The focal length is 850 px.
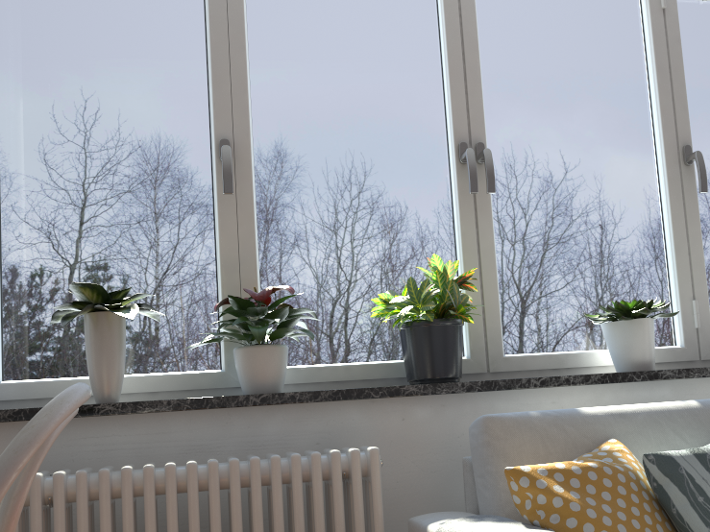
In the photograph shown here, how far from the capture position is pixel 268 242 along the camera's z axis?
2.63 metres

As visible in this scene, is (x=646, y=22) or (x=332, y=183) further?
(x=646, y=22)

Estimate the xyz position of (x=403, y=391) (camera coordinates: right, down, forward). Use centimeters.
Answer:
(13, 35, 233)

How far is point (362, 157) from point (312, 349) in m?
0.63

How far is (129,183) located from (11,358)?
0.60 metres

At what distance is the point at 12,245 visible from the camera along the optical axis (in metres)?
2.49

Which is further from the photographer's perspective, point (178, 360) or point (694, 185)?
point (694, 185)

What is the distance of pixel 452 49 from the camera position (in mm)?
2825

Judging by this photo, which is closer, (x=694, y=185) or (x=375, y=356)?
(x=375, y=356)

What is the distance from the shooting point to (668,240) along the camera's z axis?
2887 mm

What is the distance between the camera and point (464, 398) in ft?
7.87

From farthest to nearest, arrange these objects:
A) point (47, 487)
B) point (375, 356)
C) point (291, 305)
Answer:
point (375, 356)
point (291, 305)
point (47, 487)

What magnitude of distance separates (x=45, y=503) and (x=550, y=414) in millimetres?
1231

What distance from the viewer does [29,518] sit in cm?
213

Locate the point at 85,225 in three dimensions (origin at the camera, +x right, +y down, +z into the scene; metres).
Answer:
(-0.78, -0.12, 2.54)

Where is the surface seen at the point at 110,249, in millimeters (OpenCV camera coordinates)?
(-714, -47, 2536)

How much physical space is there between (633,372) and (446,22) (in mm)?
1281

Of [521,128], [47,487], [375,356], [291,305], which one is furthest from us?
[521,128]

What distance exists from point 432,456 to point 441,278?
51 centimetres

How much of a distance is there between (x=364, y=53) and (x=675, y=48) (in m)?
1.12

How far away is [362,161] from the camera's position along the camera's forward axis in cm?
274

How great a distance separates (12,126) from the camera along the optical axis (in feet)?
8.35

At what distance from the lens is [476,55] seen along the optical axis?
284cm
